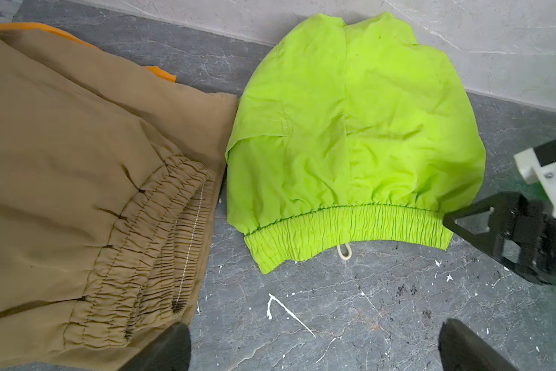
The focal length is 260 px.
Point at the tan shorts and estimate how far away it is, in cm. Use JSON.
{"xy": [49, 155], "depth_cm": 20.8}
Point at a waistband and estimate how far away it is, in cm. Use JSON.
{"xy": [346, 225], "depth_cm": 32.0}
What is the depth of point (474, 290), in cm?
37.2
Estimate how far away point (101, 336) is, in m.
0.200
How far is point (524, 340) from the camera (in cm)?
36.5
